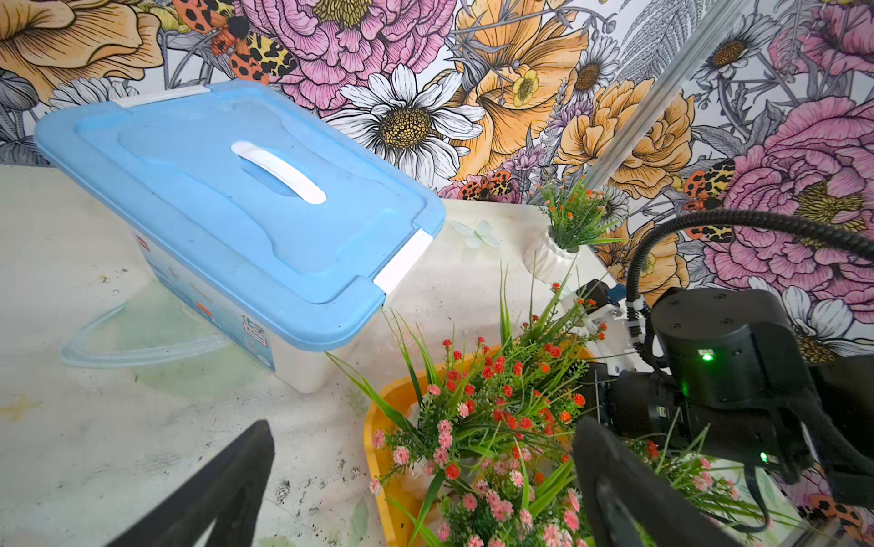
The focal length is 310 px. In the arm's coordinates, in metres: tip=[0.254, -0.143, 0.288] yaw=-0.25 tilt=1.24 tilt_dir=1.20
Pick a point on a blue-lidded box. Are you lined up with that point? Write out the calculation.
Blue-lidded box: at (283, 229)
Where the gripper would land if it went straight down: (333, 527)
Gap right in the picture ≈ -0.096 m
Gap up in the picture ≈ 0.180 m
Picture right, in the arm's axes = (cos(yaw), sin(yaw)) = (cos(-0.25), sin(-0.25)) = (0.969, -0.247)
Picture up, in the arm's axes = (-sin(yaw), cos(yaw)) = (0.247, 0.969)
Move = gap right × picture right + gap up × picture up = -0.096 × (0.969, -0.247) + 0.180 × (0.247, 0.969) = (-0.049, 0.198) m
New position = tip + move = (0.254, -0.143) + (-0.049, 0.198) = (0.205, 0.055) m
Length of the move = √((-0.049)² + 0.198²) = 0.204 m
Lined up (within 0.02 m)? 0.204 ≥ 0.02, so no
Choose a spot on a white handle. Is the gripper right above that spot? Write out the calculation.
White handle: at (244, 149)
Where the gripper would land if it went straight down: (333, 527)
Gap right in the picture ≈ -0.164 m
Gap up in the picture ≈ 0.273 m
Picture right, in the arm's axes = (cos(yaw), sin(yaw)) = (cos(-0.25), sin(-0.25)) = (0.969, -0.247)
Picture up, in the arm's axes = (-sin(yaw), cos(yaw)) = (0.247, 0.969)
Move = gap right × picture right + gap up × picture up = -0.164 × (0.969, -0.247) + 0.273 × (0.247, 0.969) = (-0.091, 0.305) m
New position = tip + move = (0.254, -0.143) + (-0.091, 0.305) = (0.163, 0.162) m
Length of the move = √((-0.091)² + 0.305²) = 0.318 m
Lined up (within 0.02 m)? 0.318 ≥ 0.02, so no
